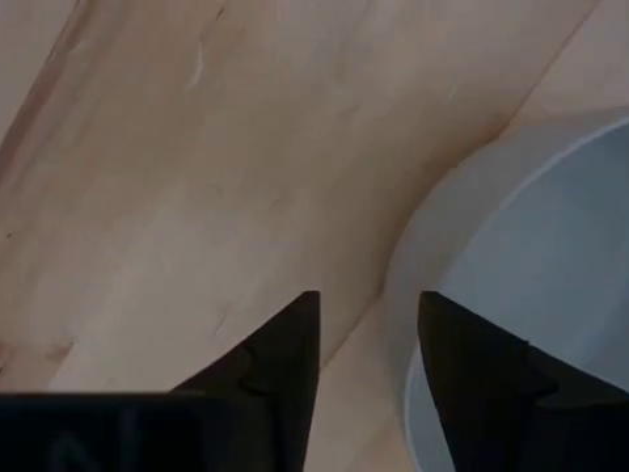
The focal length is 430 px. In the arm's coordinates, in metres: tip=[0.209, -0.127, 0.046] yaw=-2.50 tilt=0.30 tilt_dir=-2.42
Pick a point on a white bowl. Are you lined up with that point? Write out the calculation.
White bowl: at (577, 235)
Going straight down, the gripper lands at: (317, 243)
Error right in the image ≈ 0.098 m
Error up in the image ≈ 0.002 m
Image right, in the arm's axes = (cos(yaw), sin(yaw)) = (cos(-2.50), sin(-2.50)) = (-0.801, -0.598)
Image up, in the arm's axes = (-sin(yaw), cos(yaw)) = (0.598, -0.801)
Move = error right * image right + error up * image up = 0.098 * (-0.801, -0.598) + 0.002 * (0.598, -0.801) = (-0.077, -0.060) m
Goal = tip + move = (0.209, -0.127) + (-0.077, -0.060) = (0.132, -0.187) m
Length of the move = sqrt((-0.077)^2 + (-0.060)^2) = 0.098 m
Lined up (within 0.02 m)? 0.098 >= 0.02, so no
